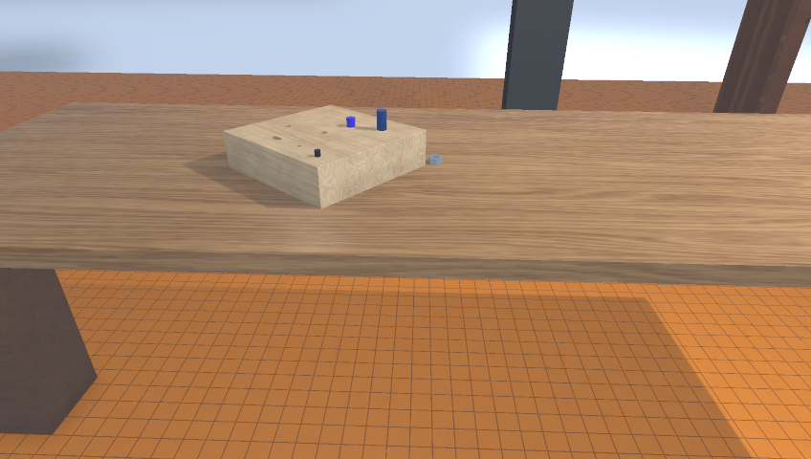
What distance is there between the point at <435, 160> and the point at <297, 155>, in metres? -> 0.226 m
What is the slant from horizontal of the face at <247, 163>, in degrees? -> 90°
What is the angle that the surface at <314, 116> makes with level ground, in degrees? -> 0°
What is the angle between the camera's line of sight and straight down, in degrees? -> 61°
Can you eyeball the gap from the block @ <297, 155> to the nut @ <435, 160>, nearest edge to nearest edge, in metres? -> 0.009 m
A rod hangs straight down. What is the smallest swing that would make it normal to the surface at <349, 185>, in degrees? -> 90°
